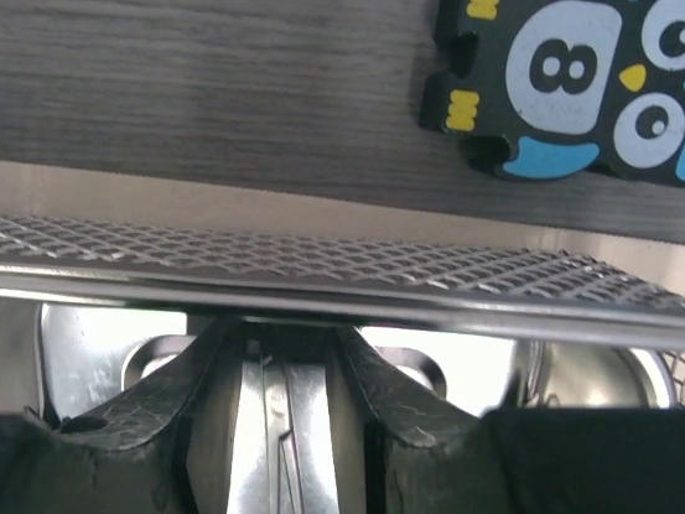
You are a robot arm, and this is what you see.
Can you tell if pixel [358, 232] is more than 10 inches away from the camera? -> nope
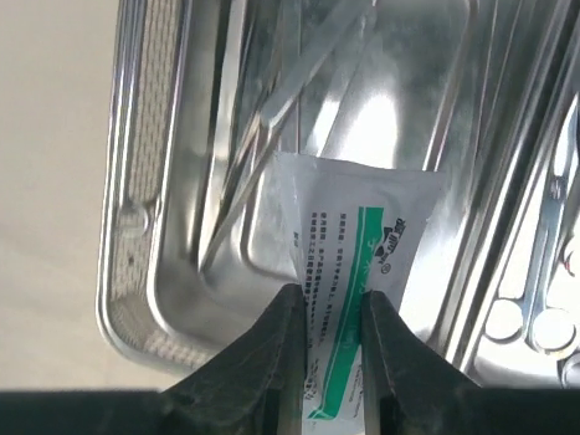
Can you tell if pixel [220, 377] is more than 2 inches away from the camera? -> yep
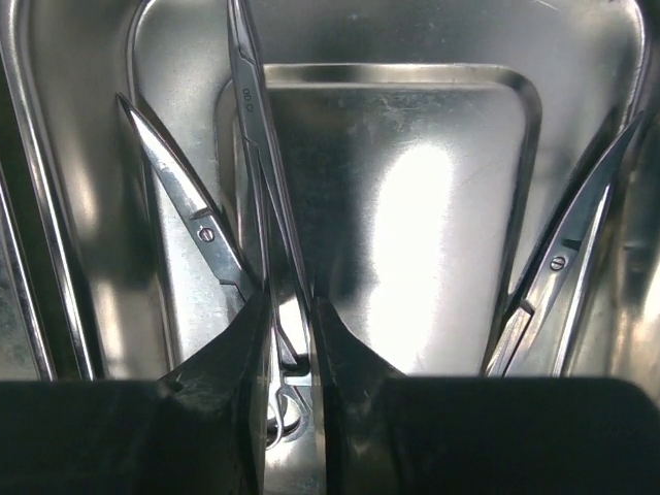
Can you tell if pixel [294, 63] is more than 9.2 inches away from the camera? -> nope
